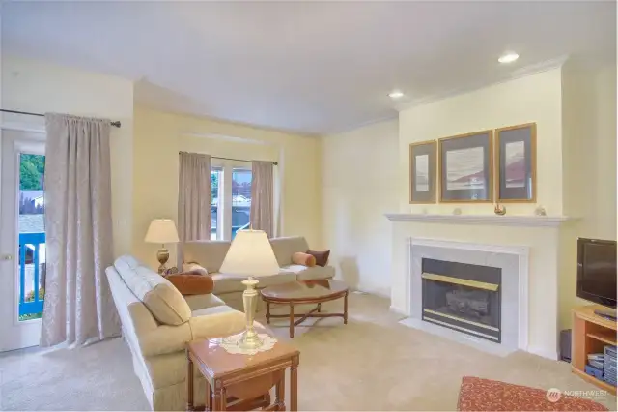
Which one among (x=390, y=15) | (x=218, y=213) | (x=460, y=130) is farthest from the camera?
(x=218, y=213)

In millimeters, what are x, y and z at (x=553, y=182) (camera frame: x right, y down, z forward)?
(2235, -216, 3172)

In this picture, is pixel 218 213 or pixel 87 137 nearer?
pixel 87 137

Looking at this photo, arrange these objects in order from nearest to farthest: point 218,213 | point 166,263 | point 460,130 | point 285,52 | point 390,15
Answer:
point 390,15
point 285,52
point 460,130
point 166,263
point 218,213

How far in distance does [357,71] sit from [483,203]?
1922 mm

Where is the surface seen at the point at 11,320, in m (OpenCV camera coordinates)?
(-2.78, 1.07, 3.24)

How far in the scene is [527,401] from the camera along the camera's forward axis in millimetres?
1830

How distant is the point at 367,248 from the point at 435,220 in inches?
68.4

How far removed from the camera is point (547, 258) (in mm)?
3203

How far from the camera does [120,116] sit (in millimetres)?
3623

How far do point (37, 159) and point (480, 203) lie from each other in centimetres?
456

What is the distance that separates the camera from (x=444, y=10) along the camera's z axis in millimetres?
2281

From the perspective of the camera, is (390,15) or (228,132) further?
(228,132)

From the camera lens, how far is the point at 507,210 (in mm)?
3502

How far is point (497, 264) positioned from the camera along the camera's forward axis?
3.57 metres

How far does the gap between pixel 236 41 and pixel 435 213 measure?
286 cm

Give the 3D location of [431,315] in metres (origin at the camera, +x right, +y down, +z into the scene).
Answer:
(1.46, 1.31, 4.16)

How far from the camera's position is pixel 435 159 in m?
4.14

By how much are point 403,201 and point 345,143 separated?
195 centimetres

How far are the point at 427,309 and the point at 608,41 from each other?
308 centimetres

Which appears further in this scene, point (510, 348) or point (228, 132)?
point (228, 132)

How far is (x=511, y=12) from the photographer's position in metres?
2.30

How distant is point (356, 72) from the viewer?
3.36m
